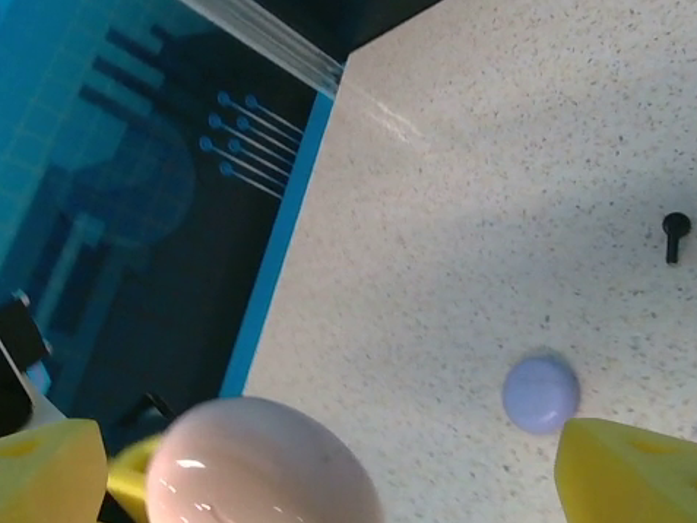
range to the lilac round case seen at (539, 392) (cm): 37.2
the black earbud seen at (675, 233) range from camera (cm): 35.4
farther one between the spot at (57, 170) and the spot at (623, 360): spot at (57, 170)
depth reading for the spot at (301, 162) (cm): 83.9
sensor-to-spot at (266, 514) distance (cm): 10.3
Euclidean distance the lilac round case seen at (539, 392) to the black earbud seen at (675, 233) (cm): 12.8
